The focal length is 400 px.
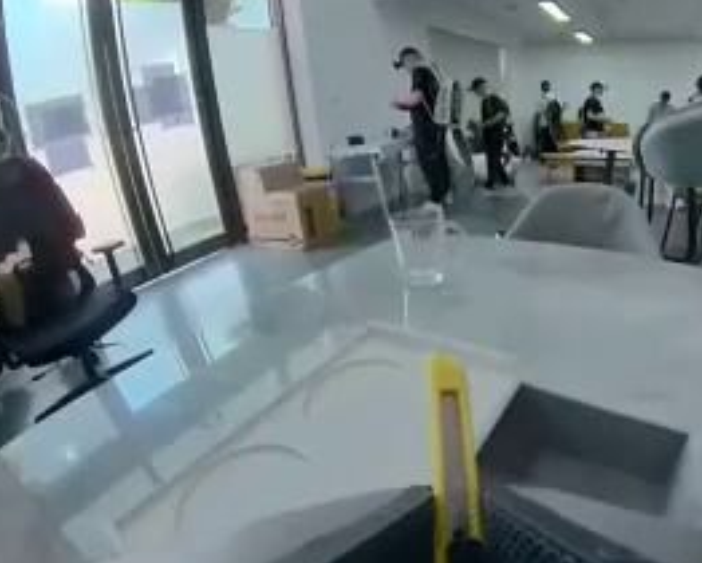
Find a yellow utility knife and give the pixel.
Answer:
(443, 430)

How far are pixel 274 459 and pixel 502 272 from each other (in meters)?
0.47

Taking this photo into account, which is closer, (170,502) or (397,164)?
(170,502)

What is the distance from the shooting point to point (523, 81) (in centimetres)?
493.5

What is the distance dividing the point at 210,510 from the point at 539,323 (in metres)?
0.39

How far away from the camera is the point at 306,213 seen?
3.20 m

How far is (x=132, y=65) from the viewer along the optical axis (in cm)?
278.6

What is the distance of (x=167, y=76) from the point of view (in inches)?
118.05

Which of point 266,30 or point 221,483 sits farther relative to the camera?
point 266,30

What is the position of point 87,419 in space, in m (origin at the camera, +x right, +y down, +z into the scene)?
(-0.315, 0.155, 0.445)

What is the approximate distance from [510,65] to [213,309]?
4966mm

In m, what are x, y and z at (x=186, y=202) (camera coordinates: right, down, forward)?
(-1.348, -0.635, 3.307)

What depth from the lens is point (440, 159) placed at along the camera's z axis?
11.923 feet

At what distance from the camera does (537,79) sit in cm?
487.6

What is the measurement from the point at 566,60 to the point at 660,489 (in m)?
6.11

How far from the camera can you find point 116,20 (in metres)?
2.61

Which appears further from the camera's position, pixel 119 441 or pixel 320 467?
pixel 119 441

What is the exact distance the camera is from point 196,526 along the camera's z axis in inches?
7.78
